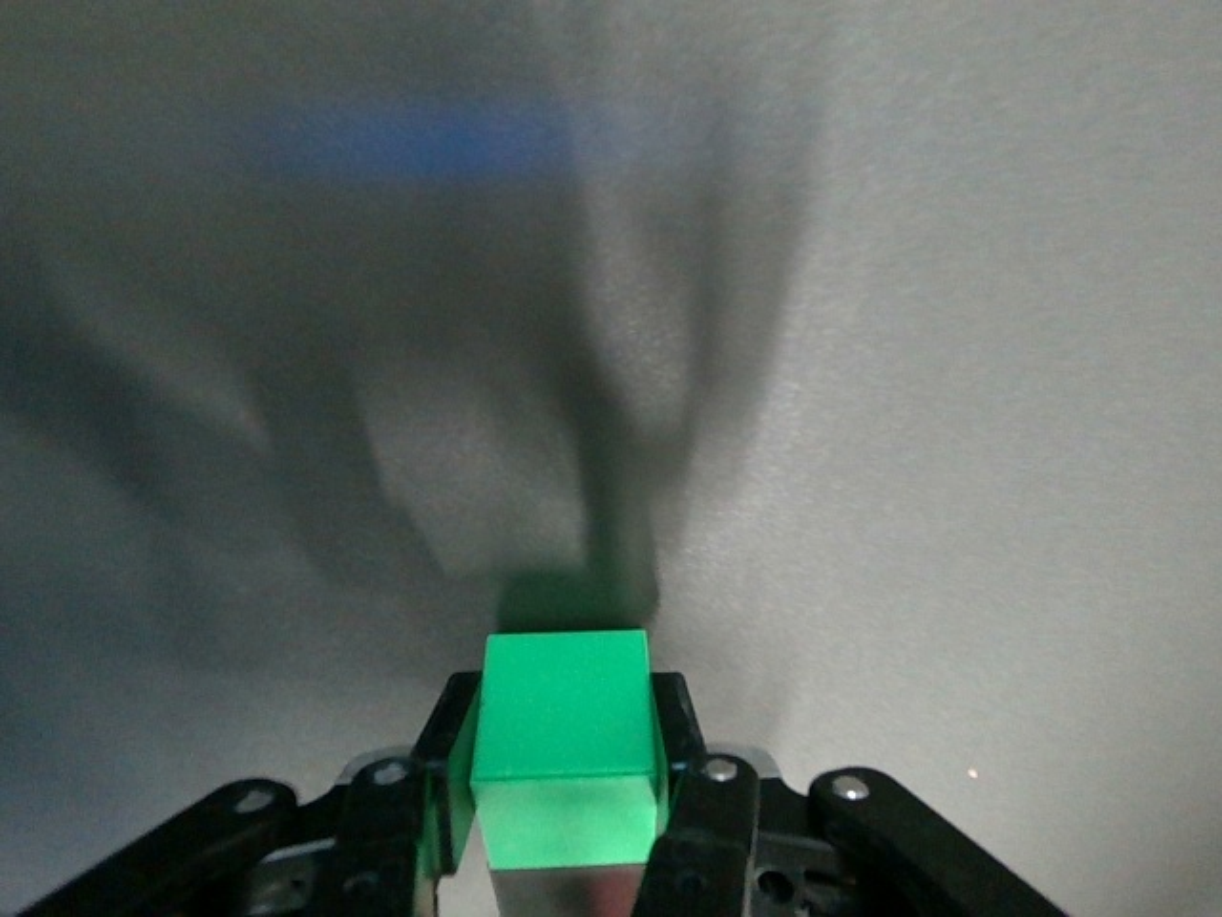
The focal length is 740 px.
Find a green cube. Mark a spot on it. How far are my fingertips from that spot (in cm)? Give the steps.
Where the fingertips would meet: at (570, 746), depth ≈ 16.4 cm
Green cube: at (566, 774), depth ≈ 13.1 cm
Ahead = object depth - fingertip depth = 13.1 - 16.4 = -3.3 cm
Right of the fingertips ≈ 0.1 cm
Down from the fingertips ≈ -0.7 cm
Distance = √(ahead² + right² + down²) = √((-3.3)² + 0.1² + (-0.7)²) = 3.4 cm
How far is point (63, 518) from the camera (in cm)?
13.9
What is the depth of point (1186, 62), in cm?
10.2
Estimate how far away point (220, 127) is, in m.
0.101
